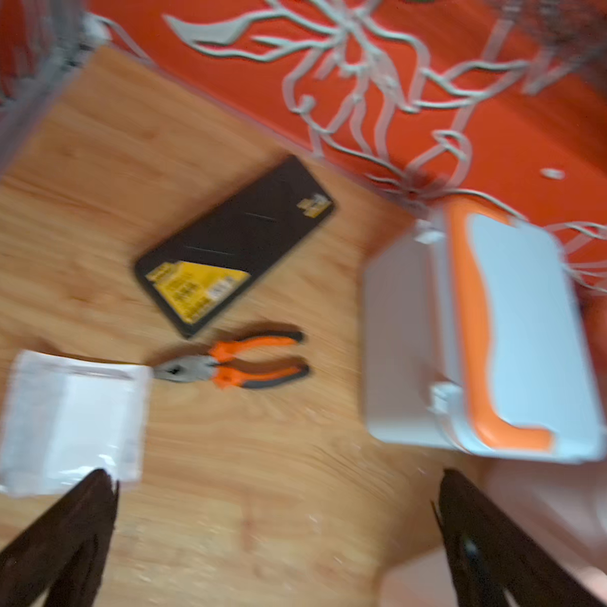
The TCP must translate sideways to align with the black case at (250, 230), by 1.2 inches to the left.
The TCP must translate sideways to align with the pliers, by 2.9 inches to the left.
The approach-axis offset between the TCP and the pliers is 7.7 inches.
